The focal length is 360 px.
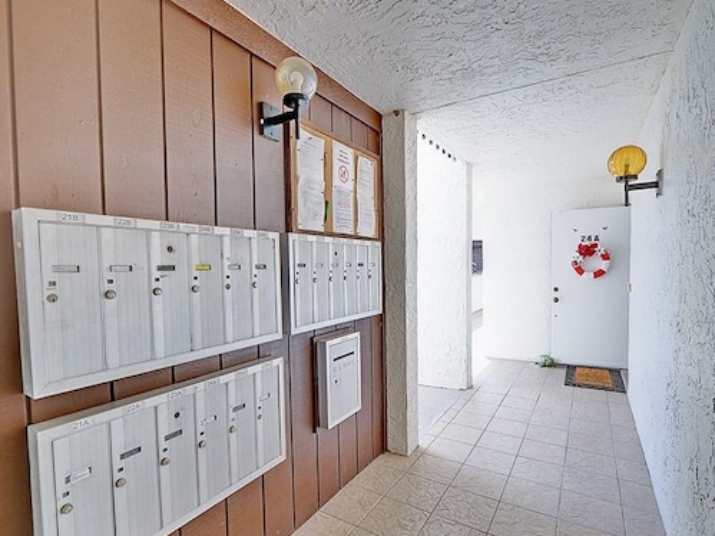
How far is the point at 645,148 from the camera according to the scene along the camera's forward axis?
7.71 ft

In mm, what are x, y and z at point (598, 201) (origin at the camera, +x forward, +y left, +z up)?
(4156, -2806, 769)

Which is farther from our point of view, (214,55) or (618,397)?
(618,397)

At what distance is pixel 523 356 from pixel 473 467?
9.10 feet

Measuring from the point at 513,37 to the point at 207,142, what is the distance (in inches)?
50.7

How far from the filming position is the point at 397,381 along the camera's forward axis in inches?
89.0

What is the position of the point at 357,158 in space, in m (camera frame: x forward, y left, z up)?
(2.05, -0.01, 0.61)

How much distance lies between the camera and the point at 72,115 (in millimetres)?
971

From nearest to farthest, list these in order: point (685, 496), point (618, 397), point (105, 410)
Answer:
point (105, 410), point (685, 496), point (618, 397)

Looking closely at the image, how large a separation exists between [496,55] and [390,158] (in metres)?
0.81

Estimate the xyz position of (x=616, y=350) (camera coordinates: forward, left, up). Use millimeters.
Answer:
(3851, -2844, -905)

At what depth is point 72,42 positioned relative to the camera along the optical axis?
977 millimetres

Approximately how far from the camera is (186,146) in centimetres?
124

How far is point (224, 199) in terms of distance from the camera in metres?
1.35

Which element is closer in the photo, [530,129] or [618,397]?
[530,129]

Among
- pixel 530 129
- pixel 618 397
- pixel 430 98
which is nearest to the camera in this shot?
pixel 430 98

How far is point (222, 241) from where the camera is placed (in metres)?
1.24

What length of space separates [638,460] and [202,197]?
2766mm

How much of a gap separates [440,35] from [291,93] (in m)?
0.67

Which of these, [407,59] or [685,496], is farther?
[407,59]

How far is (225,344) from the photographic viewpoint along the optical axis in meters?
1.26

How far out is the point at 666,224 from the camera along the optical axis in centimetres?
164

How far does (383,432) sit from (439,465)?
0.39 meters
